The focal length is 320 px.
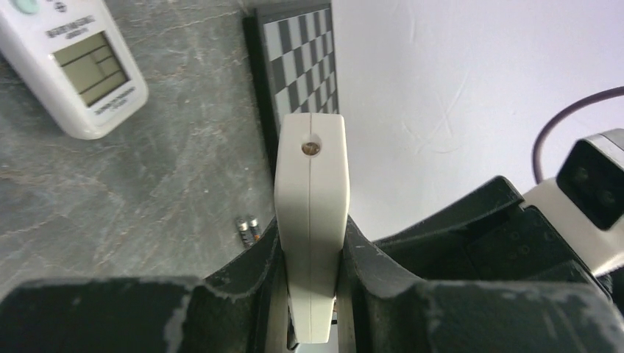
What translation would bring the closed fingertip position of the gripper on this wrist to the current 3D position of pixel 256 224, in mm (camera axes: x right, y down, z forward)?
(-64, 33, 198)

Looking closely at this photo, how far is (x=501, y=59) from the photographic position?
60.6cm

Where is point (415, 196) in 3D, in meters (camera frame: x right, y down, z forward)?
(0.234, 0.046, 0.758)

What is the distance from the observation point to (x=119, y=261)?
190 millimetres

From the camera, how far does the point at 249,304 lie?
0.058 metres

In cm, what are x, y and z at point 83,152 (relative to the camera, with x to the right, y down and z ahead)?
(-12.3, -1.3, 16.6)

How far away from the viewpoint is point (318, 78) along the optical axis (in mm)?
504

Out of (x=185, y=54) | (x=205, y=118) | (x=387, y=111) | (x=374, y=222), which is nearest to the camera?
(x=185, y=54)

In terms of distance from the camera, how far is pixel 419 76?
65.5 centimetres

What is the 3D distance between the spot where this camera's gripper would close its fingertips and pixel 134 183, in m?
0.123

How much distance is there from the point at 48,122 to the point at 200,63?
0.129m

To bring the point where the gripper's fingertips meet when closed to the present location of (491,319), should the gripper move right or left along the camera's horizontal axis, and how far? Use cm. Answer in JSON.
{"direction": "right", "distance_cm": 2.0}

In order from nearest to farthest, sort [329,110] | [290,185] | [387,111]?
[290,185], [329,110], [387,111]

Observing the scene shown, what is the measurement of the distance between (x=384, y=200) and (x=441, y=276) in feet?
1.878

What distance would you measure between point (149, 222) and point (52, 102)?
0.098 m

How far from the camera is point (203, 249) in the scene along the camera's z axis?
27.1 cm

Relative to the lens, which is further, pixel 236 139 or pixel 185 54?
pixel 236 139

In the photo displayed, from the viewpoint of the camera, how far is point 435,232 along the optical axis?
19.9 centimetres

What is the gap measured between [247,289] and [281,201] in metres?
0.028

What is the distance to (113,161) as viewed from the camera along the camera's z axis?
18.3 cm

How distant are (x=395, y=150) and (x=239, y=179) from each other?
482 mm

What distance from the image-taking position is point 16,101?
137 millimetres

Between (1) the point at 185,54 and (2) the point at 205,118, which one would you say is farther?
(2) the point at 205,118

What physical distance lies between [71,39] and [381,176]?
2.224 ft

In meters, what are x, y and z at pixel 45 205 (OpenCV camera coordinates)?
(-0.129, 0.013, 0.149)

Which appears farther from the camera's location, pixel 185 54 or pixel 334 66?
pixel 334 66

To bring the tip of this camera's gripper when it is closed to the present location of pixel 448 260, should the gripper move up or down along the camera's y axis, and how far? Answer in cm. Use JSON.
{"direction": "down", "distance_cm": 3.8}
